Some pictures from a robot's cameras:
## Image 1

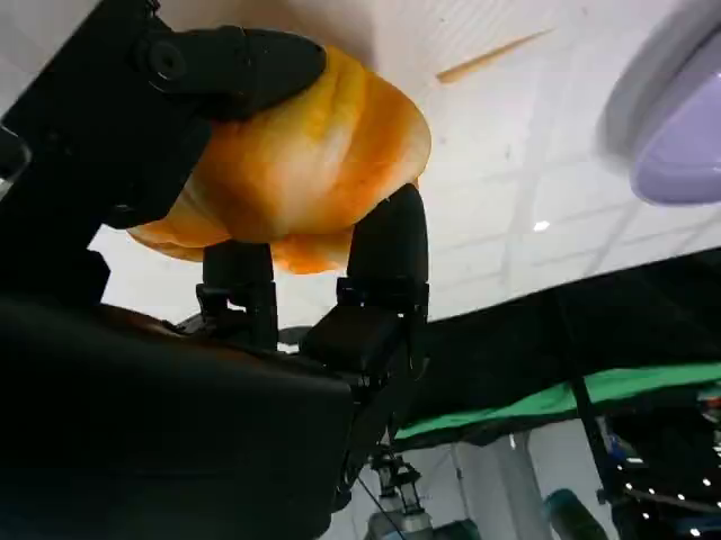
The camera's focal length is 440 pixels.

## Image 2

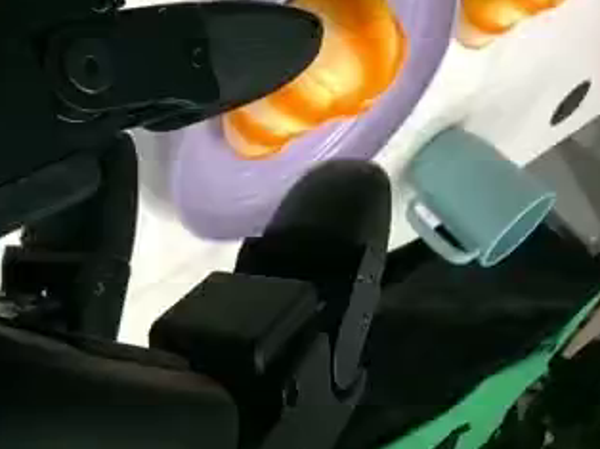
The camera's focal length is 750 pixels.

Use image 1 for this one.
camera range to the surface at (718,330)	74 cm
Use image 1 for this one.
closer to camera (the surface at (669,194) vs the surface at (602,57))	the surface at (602,57)
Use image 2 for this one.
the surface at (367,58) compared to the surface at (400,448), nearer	the surface at (367,58)
